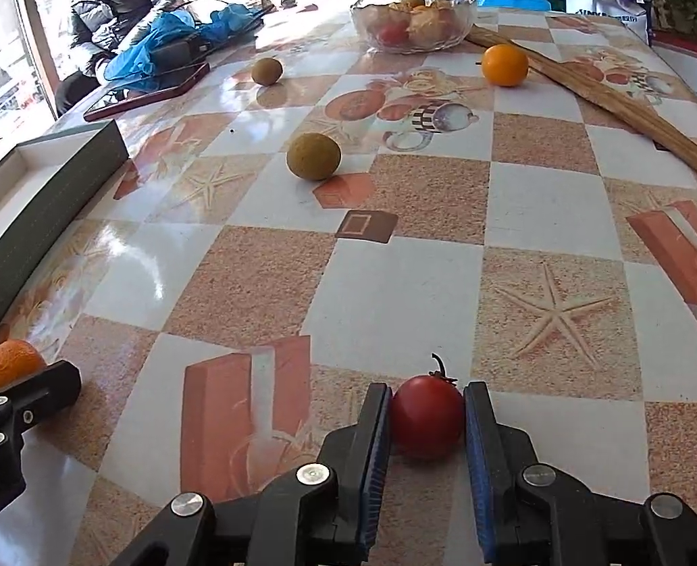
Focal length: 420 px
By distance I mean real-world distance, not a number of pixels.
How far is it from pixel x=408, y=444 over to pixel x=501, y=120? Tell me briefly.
Straight-line distance, pixel x=408, y=444 to pixel x=501, y=120: 213mm.
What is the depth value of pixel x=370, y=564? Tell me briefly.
The range from the camera to pixel x=370, y=564 is 97mm.
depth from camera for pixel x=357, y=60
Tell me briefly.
Pixel x=357, y=60 has a depth from the camera of 348mm.
